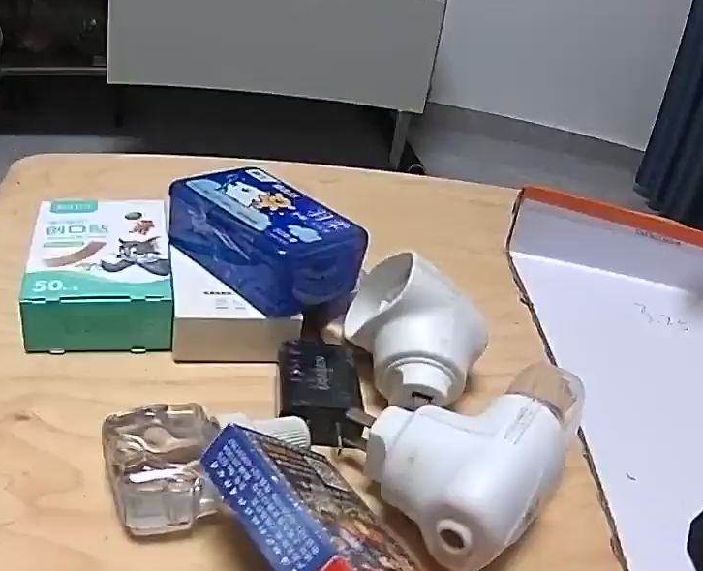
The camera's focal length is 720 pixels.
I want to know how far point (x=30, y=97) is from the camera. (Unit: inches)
Approx. 61.3 in
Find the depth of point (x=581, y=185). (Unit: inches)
Approx. 70.8 in
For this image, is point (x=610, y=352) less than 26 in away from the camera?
Yes
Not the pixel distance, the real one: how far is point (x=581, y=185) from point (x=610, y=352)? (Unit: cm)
Approx. 149.9 cm
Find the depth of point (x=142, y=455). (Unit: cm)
Approx. 23.4 cm
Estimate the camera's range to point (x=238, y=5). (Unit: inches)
Approx. 48.1 in
